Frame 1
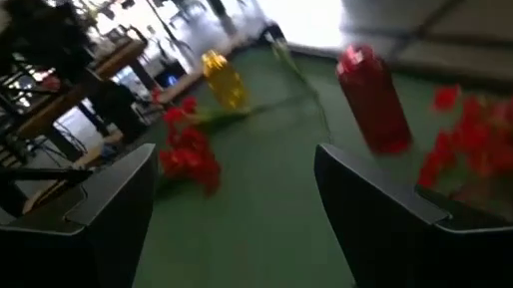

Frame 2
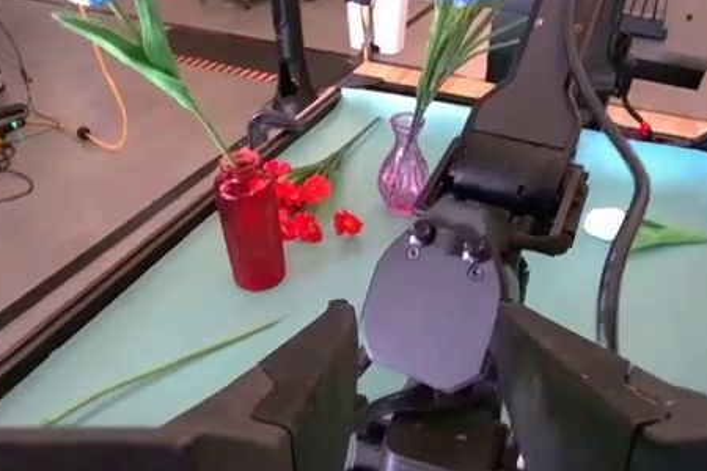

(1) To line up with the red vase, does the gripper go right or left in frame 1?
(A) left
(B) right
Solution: (B) right
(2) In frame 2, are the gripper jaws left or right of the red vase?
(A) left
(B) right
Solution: (B) right
